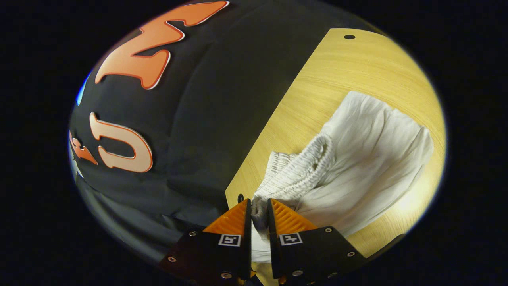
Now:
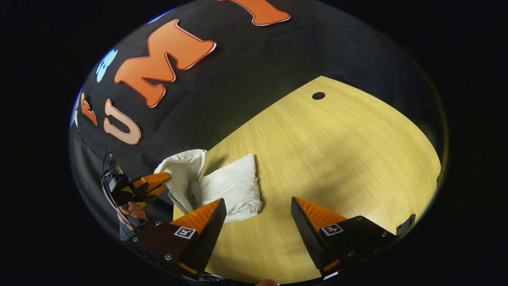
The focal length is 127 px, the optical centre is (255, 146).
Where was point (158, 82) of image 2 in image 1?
[158, 48]
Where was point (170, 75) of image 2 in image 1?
[176, 34]
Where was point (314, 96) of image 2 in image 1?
[346, 37]
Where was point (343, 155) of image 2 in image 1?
out of view
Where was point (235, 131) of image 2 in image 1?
[288, 97]
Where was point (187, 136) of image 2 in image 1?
[224, 123]
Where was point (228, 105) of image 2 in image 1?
[269, 58]
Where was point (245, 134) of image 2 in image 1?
[307, 90]
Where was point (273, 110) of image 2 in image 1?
[318, 58]
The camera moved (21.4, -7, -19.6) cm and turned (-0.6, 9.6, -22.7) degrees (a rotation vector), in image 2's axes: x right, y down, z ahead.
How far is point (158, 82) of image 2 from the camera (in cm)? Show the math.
Same point in image 1: (158, 48)
Lens distortion: too large to triangulate
Estimated depth ≈ 29.2 cm
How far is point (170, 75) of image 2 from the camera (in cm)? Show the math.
Same point in image 1: (176, 34)
Lens distortion: too large to triangulate
Estimated depth ≈ 29.4 cm
